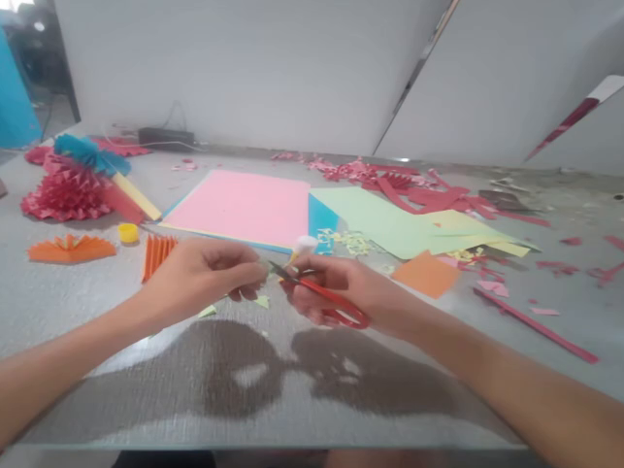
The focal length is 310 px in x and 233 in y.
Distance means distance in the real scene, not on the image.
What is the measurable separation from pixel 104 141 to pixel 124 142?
5.0 cm

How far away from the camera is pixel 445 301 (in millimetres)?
444

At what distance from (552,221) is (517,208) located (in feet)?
0.236

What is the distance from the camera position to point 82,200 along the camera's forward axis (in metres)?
0.413

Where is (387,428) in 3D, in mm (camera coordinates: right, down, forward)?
(60, 211, 256)

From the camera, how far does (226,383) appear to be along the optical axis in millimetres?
248

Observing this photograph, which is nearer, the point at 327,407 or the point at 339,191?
the point at 327,407

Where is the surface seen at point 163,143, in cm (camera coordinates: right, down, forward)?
(-37.5, -30.7, 75.1)

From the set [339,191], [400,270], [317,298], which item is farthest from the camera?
[339,191]

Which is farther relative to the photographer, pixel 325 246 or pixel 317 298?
pixel 325 246

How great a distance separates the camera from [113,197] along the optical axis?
426mm

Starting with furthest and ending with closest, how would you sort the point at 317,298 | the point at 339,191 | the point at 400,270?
the point at 339,191
the point at 400,270
the point at 317,298

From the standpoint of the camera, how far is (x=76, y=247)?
1.107 ft

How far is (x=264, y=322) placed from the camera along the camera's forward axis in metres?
0.323

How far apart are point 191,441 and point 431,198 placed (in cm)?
75.5

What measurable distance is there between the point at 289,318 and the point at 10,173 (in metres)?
0.645

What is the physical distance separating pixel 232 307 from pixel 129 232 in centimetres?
20.5

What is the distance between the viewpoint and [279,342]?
0.304m

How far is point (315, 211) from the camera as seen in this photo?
1.984 feet

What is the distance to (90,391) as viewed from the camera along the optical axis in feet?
0.674

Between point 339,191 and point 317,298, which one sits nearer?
point 317,298

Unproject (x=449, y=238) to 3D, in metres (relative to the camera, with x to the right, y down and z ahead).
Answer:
(0.219, 0.012, 0.585)

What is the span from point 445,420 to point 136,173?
68.3 cm
